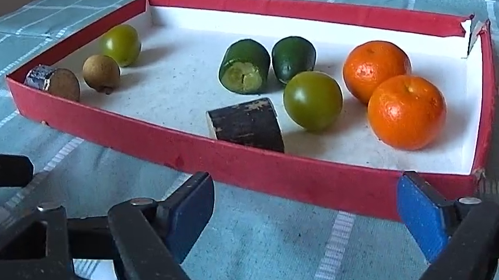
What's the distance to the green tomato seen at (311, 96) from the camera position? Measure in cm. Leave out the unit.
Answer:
24.3
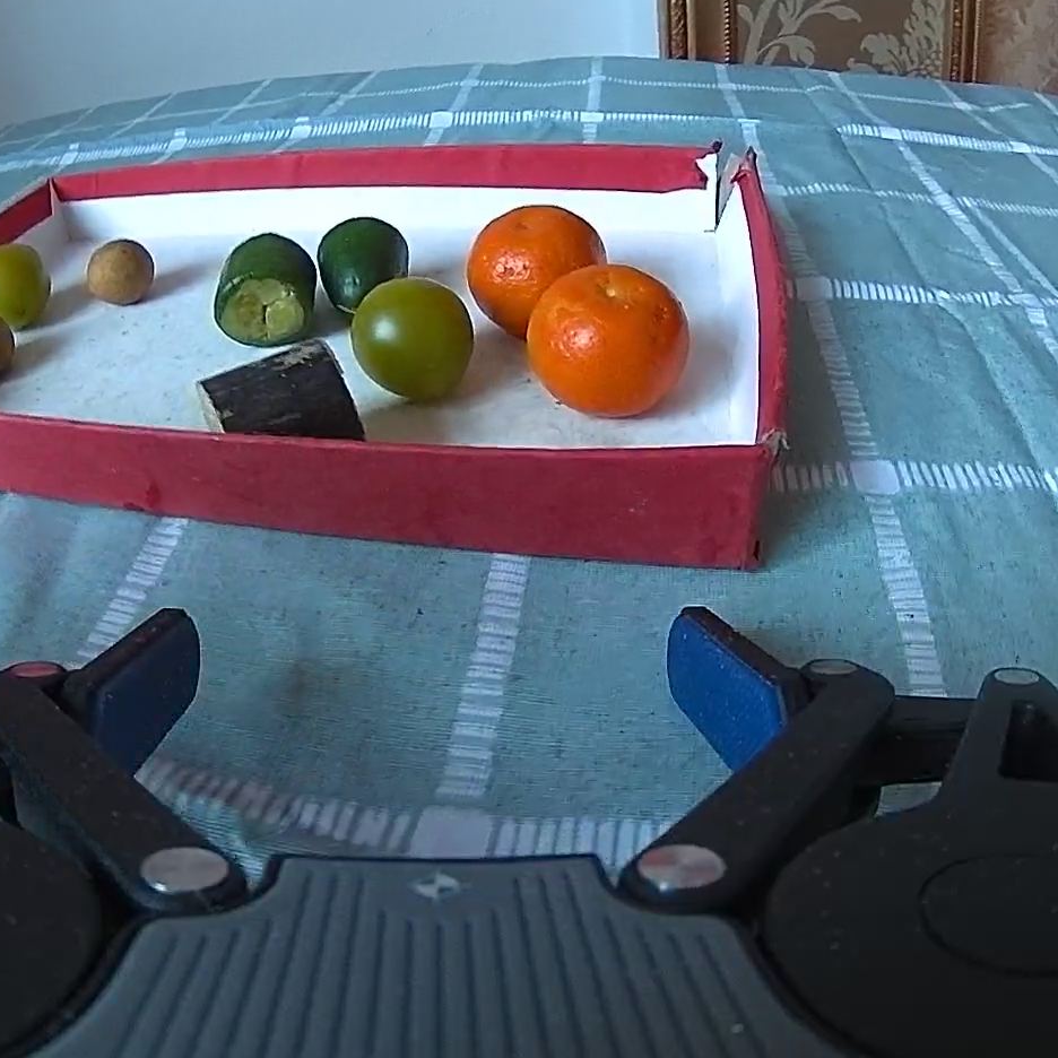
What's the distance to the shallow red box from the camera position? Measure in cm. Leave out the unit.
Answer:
17.5
